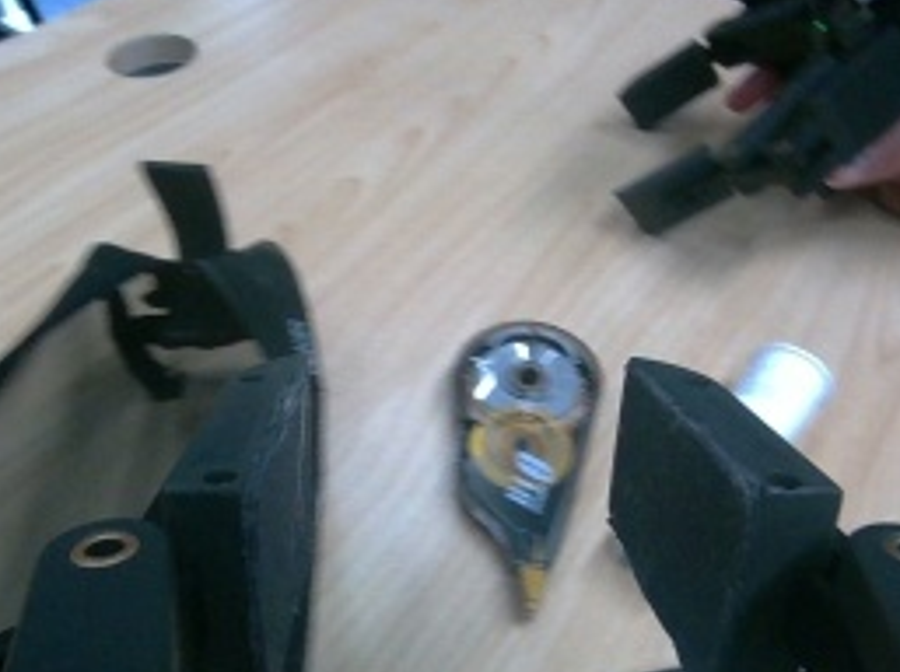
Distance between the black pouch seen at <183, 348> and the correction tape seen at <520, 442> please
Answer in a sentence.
The vector from the black pouch seen at <183, 348> to the correction tape seen at <520, 442> has a length of 4.4 inches.
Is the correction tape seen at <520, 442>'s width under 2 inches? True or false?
true
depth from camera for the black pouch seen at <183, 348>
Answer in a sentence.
The estimated depth of the black pouch seen at <183, 348> from the camera is 9.8 inches.
